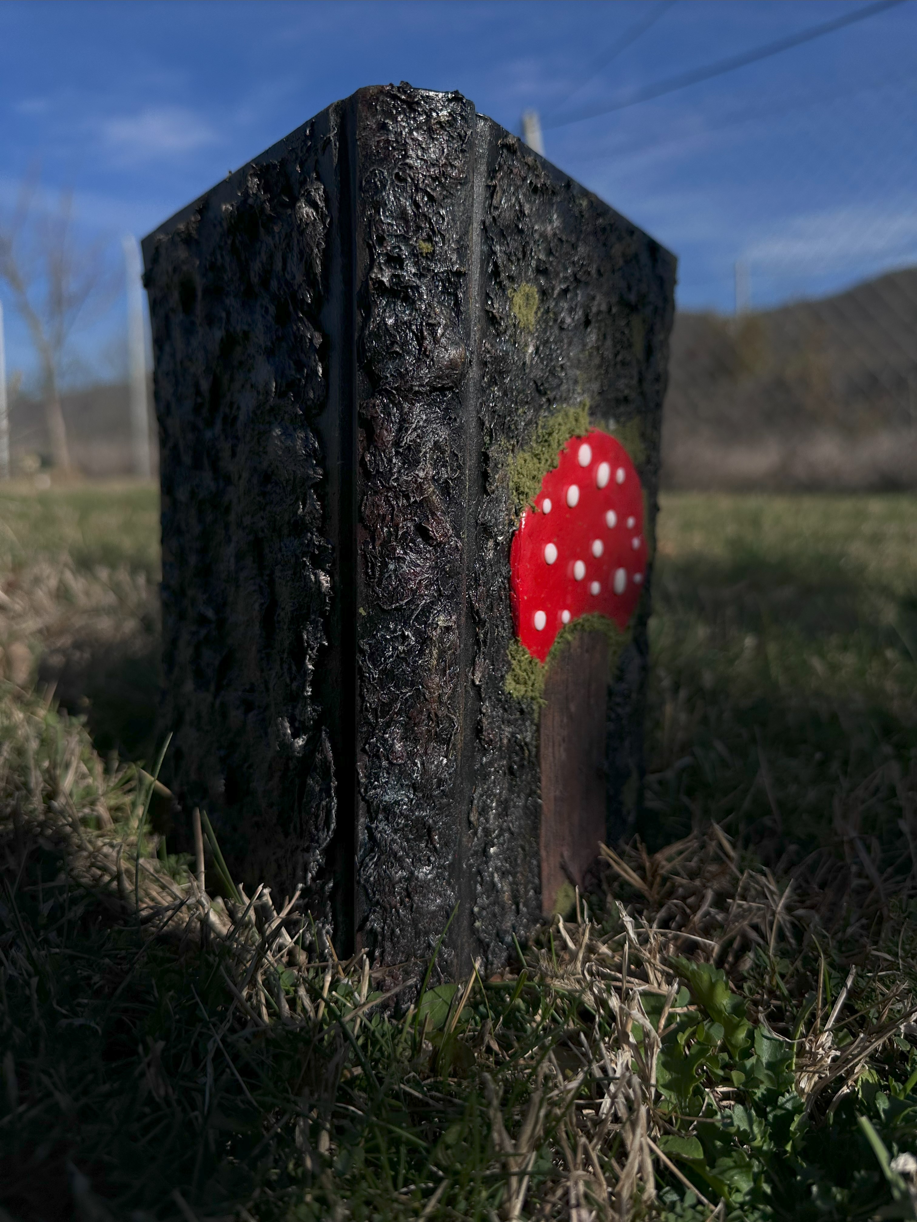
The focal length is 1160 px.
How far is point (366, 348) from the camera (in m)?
0.21
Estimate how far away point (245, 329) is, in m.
0.23
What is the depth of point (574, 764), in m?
0.25
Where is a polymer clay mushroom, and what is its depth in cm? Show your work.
Location: (579, 544)
Edge pixels: (542, 661), (610, 436)
Size in the image = sqrt((610 - 542)^2 + (661 - 436)^2) = 235 px
Physical size: about 5.0 cm
Depth = focal length * physical size / size in the image = 1160 * 5.0 / 235 = 24.7 cm
